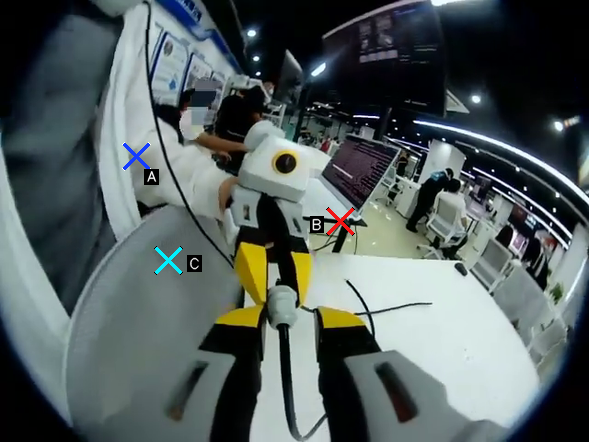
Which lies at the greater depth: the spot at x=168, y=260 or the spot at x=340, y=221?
Between the spot at x=168, y=260 and the spot at x=340, y=221, the one lying at greater depth is the spot at x=340, y=221.
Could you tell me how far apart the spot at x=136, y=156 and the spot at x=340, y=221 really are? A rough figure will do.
The Euclidean distance from the spot at x=136, y=156 to the spot at x=340, y=221 measures 50cm.
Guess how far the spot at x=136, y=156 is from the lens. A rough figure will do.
Measured from the camera, the spot at x=136, y=156 is 21cm away.
